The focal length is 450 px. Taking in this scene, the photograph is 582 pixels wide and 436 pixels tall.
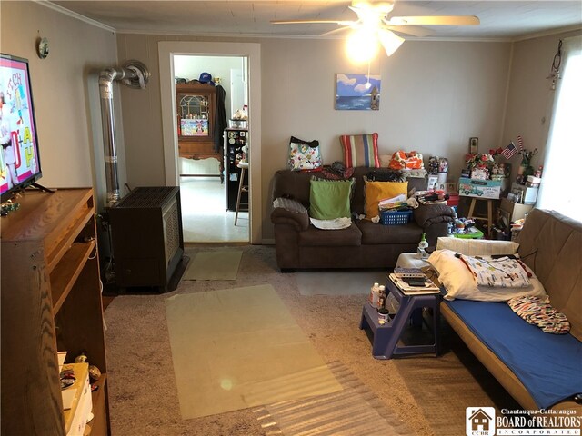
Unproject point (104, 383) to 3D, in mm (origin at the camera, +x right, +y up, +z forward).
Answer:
(-788, -700, 1917)

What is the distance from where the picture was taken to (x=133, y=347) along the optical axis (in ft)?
9.68

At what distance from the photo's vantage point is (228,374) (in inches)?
106

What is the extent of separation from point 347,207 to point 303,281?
91cm

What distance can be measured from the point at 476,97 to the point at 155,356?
13.4 ft

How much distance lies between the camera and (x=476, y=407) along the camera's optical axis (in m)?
2.41

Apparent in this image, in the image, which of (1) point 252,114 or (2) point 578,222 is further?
(1) point 252,114

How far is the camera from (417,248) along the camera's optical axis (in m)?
3.98

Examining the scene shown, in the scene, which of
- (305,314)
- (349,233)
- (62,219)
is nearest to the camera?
(62,219)

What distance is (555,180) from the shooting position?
13.4ft

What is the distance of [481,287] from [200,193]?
5498mm

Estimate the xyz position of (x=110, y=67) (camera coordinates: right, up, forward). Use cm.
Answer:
(-158, 132, 399)

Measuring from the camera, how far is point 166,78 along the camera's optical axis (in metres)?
4.54

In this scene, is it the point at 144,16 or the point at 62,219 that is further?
the point at 144,16

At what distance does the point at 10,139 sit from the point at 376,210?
340 cm

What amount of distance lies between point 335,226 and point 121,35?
2.78 meters

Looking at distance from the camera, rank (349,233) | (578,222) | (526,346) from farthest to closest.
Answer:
(349,233) → (578,222) → (526,346)

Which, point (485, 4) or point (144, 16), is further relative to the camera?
point (144, 16)

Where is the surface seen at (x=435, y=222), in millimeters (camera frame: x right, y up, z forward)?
(1318, -46, 4156)

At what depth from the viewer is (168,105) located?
15.1ft

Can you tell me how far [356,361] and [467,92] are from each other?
3361 millimetres

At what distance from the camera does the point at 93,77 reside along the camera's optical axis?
388 cm

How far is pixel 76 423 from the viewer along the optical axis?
153 cm
